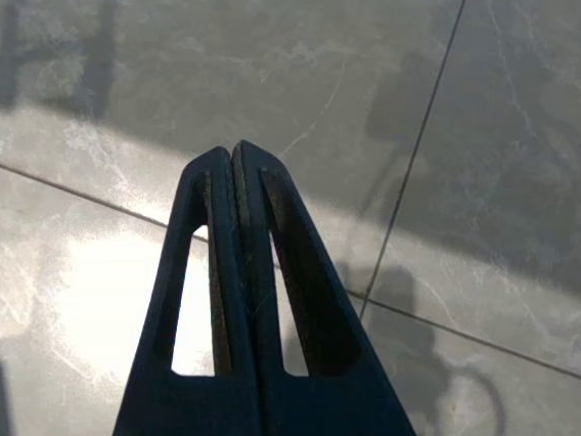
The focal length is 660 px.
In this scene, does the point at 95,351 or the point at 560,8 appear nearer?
the point at 95,351

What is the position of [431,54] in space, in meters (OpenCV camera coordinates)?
(0.142, -0.168, 0.710)

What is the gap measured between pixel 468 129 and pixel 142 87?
0.34 meters

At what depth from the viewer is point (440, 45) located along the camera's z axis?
712 millimetres

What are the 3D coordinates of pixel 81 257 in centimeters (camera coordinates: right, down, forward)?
(-21.4, 4.2, 65.4)

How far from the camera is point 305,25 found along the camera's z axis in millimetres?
703

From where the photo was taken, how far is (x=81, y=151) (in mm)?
666

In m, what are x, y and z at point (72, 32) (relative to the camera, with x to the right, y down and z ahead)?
(-0.235, -0.199, 0.679)

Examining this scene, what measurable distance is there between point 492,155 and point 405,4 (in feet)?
0.59

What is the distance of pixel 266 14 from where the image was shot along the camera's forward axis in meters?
0.70

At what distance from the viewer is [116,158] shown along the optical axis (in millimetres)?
668

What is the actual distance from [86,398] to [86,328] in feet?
0.23

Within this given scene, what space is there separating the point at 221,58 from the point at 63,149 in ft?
0.63

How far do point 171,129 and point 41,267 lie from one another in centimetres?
19.6

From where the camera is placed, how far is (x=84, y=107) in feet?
2.20

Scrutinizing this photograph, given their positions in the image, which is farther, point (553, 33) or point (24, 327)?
point (553, 33)

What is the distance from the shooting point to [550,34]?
0.72 meters

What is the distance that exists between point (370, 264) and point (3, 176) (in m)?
0.39

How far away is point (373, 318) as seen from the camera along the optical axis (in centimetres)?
67.1

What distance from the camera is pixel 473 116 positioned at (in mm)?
706

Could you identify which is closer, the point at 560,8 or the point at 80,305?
the point at 80,305
